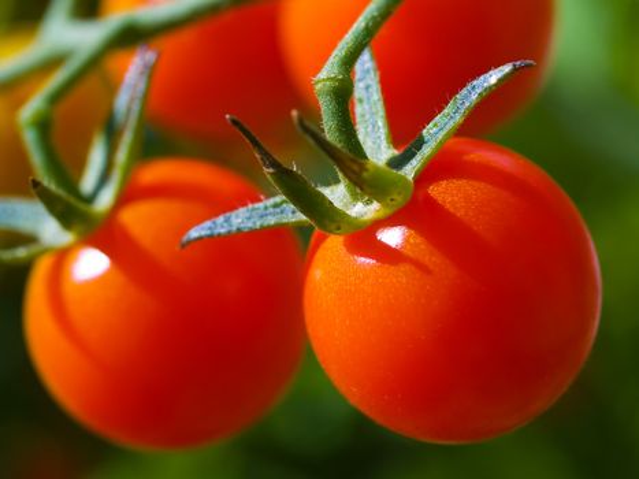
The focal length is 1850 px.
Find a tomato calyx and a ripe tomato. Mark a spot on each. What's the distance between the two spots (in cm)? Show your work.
Tomato calyx: at (355, 170), depth ~ 16.5 cm
Ripe tomato: at (459, 300), depth ~ 16.6 cm
Difference in the image plane ~ 1.5 cm
Depth difference = 16.6 - 16.5 = 0.1 cm
Straight-line distance = sqrt(difference in the image plane**2 + depth difference**2) = sqrt(1.5**2 + 0.1**2) = 1.5 cm
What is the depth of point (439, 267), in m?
0.166
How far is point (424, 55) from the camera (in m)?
0.207
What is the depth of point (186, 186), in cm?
20.8
